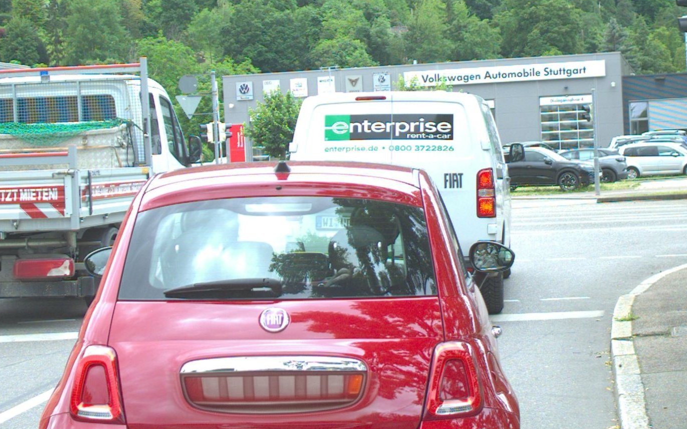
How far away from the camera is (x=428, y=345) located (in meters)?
5.41

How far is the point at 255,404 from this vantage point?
523 centimetres

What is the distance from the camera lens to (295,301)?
712cm

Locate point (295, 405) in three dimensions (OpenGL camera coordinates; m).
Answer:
(-0.15, -0.59, -5.30)

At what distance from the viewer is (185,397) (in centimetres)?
527

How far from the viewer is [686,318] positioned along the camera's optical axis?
13.3 meters

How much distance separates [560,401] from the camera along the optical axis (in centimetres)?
1041

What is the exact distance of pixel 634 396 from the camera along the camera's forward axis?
1001 centimetres

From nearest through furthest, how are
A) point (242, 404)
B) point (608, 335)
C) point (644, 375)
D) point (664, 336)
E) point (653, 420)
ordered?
1. point (242, 404)
2. point (653, 420)
3. point (644, 375)
4. point (664, 336)
5. point (608, 335)

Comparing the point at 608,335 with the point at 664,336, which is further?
the point at 608,335

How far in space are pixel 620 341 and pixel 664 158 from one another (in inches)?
2602

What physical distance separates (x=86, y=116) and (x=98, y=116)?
5.8 inches

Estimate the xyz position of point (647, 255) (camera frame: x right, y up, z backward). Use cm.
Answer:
(379, -50, -2140)

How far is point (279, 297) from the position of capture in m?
6.03

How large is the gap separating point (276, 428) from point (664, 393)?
521cm

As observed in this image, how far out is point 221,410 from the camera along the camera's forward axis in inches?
211

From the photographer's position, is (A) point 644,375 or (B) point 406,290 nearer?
(B) point 406,290

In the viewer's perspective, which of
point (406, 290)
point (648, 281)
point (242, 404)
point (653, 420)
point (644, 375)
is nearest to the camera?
point (242, 404)

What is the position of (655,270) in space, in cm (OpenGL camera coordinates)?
(352, -63, -1936)

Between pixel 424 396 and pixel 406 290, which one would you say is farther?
pixel 406 290

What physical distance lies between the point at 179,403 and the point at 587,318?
10092mm

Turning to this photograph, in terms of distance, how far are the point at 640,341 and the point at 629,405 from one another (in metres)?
2.35

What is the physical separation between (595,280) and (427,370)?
13160 mm
